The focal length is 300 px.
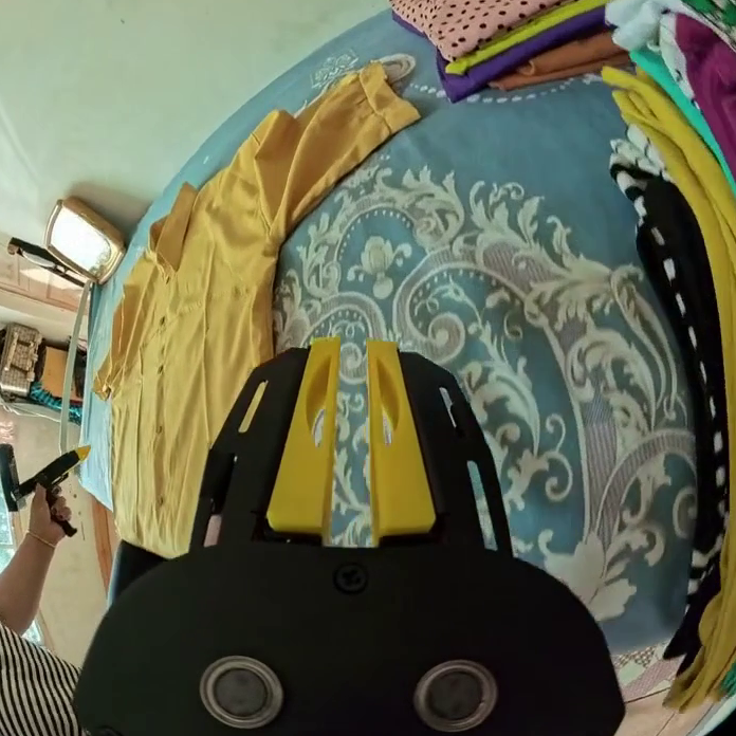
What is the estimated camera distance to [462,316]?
0.19m

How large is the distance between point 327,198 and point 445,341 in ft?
0.67

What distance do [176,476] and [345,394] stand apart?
0.30m

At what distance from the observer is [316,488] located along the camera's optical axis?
0.07 meters

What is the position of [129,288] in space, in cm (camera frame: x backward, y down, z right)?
(-57.9, -19.2, -59.7)

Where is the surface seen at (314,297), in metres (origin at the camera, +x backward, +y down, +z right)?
(-0.263, -0.064, -0.049)

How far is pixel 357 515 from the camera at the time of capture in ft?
0.66

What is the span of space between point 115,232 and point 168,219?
59.0 cm

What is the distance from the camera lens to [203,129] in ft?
1.81

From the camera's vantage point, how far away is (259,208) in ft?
1.10

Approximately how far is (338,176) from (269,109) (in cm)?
36.3

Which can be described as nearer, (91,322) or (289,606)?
(289,606)

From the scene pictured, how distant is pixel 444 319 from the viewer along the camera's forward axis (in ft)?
0.64

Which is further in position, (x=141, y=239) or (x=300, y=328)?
(x=141, y=239)

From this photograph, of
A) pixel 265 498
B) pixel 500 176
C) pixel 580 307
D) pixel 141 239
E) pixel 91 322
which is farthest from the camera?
pixel 91 322

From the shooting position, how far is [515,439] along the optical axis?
6.28 inches

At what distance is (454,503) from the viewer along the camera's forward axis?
65mm

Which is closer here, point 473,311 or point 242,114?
point 473,311

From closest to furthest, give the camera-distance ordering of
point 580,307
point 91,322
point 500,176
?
point 580,307 → point 500,176 → point 91,322

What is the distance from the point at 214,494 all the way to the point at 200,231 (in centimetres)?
53.4

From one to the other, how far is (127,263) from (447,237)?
1.03 m

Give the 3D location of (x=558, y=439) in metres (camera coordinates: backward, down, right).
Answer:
(-0.147, 0.041, 0.108)

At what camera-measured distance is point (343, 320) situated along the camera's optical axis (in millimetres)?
241
